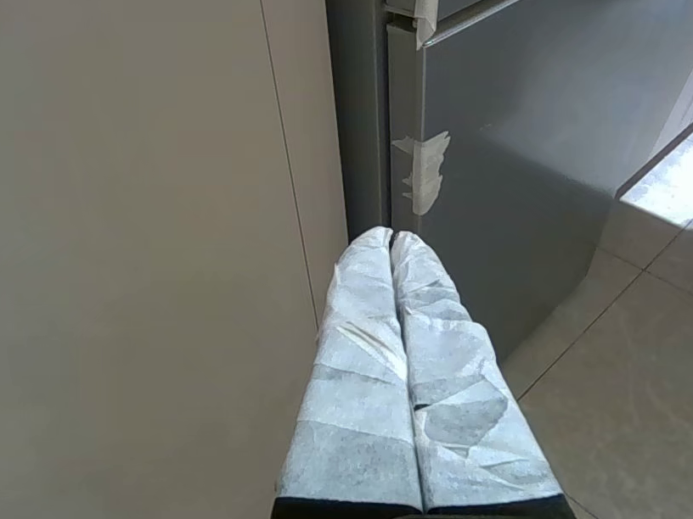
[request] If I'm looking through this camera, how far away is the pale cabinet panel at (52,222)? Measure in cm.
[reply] 47.0
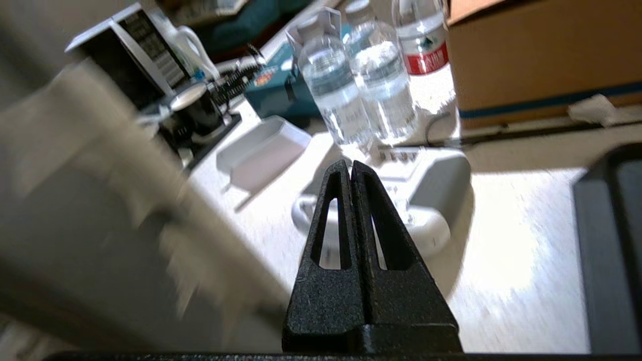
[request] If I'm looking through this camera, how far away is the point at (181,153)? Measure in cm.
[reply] 70.1
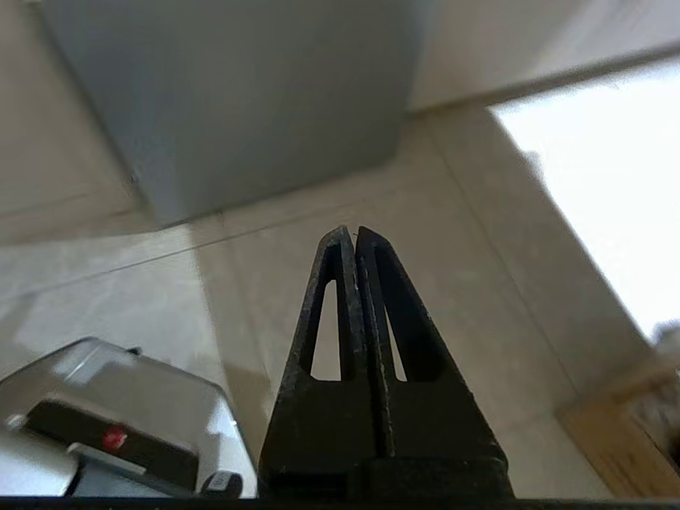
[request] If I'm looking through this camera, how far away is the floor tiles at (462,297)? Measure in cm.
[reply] 99.2
